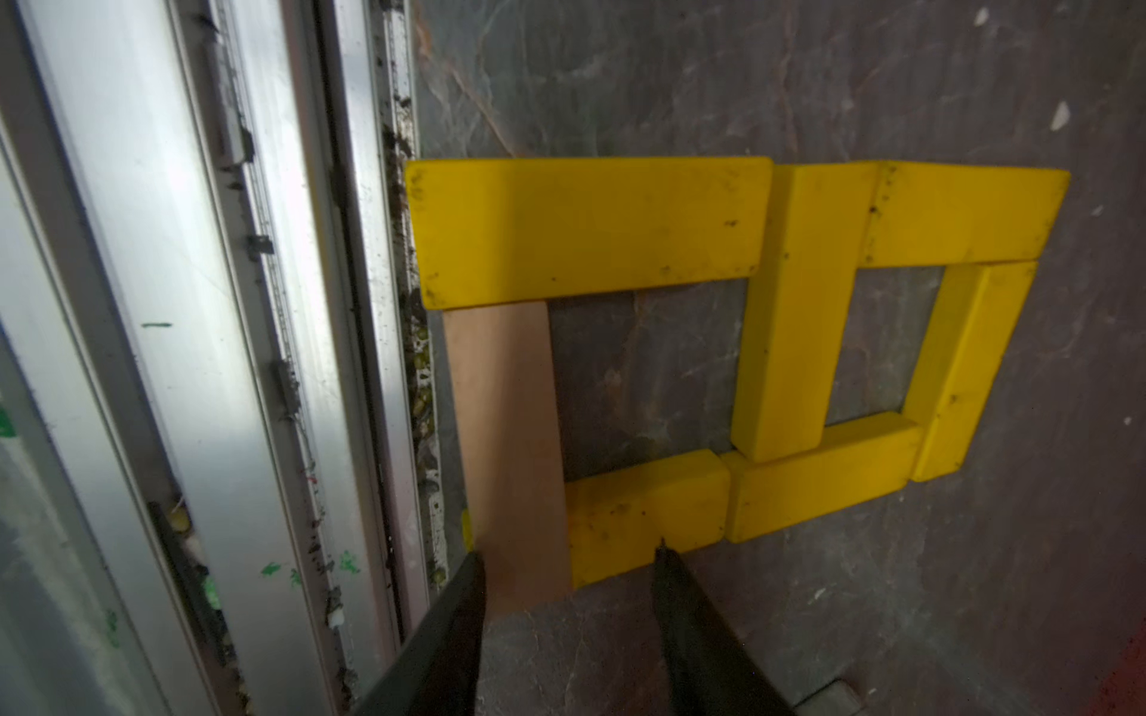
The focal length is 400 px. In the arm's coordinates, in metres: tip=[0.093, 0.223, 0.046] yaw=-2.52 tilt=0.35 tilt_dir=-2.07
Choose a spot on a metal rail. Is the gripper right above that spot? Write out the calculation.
Metal rail: at (185, 309)
Spot straight below the gripper: (546, 517)
Gap right in the image ≈ -0.078 m
Gap up in the image ≈ 0.058 m
Image right, in the arm's axes = (cos(yaw), sin(yaw)) = (cos(-2.52), sin(-2.52)) = (-0.813, -0.582)
Image up, in the arm's axes = (-sin(yaw), cos(yaw)) = (0.582, -0.813)
Move = gap right × image right + gap up × image up = -0.078 × (-0.813, -0.582) + 0.058 × (0.582, -0.813) = (0.097, -0.002) m
New position = tip + move = (0.093, 0.223) + (0.097, -0.002) = (0.190, 0.221) m
Distance to move = √(0.097² + (-0.002)²) = 0.097 m
Lined up (within 0.02 m)? 0.097 ≥ 0.02, so no
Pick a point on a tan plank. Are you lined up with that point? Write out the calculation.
Tan plank: at (508, 434)
Spot straight below the gripper: (546, 517)
Gap right in the image ≈ -0.010 m
Gap up in the image ≈ 0.026 m
Image right, in the arm's axes = (cos(yaw), sin(yaw)) = (cos(-2.52), sin(-2.52)) = (-0.813, -0.582)
Image up, in the arm's axes = (-sin(yaw), cos(yaw)) = (0.582, -0.813)
Move = gap right × image right + gap up × image up = -0.010 × (-0.813, -0.582) + 0.026 × (0.582, -0.813) = (0.023, -0.015) m
New position = tip + move = (0.093, 0.223) + (0.023, -0.015) = (0.116, 0.208) m
Distance to move = √(0.023² + (-0.015)²) = 0.027 m
Lined up (within 0.02 m)? 0.027 ≥ 0.02, so no
